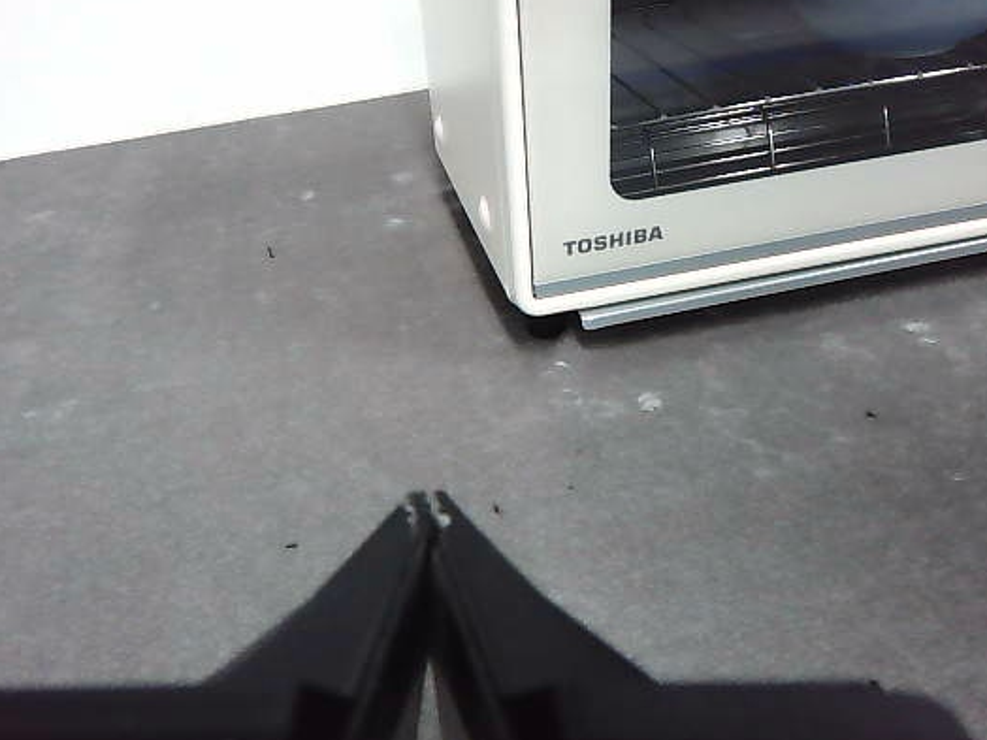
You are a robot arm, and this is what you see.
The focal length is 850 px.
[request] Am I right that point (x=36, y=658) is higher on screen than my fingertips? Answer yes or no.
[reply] No.
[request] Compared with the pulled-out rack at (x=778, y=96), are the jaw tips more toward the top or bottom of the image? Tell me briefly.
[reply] The jaw tips are closer to the bottom edge than the pulled-out rack at (x=778, y=96).
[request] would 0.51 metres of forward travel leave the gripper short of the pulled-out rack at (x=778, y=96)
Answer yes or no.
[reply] no
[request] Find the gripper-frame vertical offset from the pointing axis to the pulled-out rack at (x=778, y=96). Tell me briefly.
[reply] Go 0.046 metres up.
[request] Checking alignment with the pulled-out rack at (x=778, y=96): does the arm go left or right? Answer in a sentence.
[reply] With respect to the fingers, the pulled-out rack at (x=778, y=96) is located on the right.
